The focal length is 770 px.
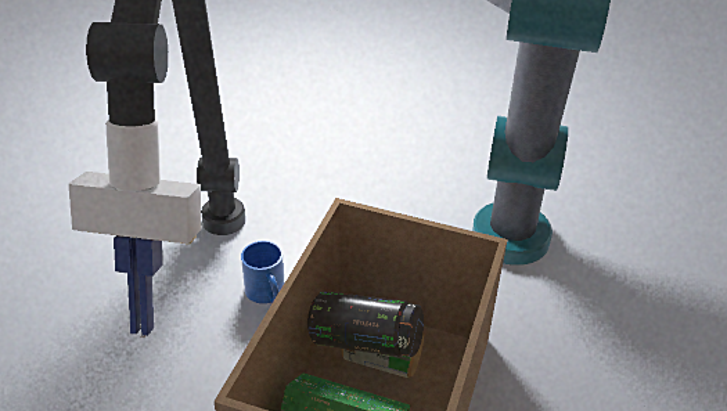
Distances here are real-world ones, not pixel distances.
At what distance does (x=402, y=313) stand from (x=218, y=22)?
1221mm

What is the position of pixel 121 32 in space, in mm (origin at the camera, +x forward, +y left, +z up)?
(753, 234, 168)

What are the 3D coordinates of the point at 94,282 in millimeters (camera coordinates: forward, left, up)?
(1313, 448, -129)

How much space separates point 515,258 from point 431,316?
214mm

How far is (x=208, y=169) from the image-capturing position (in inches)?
52.03

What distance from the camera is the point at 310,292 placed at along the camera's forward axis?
1.112 m

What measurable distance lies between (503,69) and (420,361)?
922 mm

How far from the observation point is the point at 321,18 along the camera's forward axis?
6.727ft

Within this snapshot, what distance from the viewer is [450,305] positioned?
3.935 feet

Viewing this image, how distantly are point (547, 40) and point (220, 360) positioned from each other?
2.209 feet

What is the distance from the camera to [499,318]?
1.269 metres

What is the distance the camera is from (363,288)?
1244 mm

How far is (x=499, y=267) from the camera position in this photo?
1.054 meters

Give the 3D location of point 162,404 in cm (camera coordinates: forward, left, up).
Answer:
(113.5, 28.9, -28.7)

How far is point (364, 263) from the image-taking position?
1207 mm

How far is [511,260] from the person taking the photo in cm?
135.2
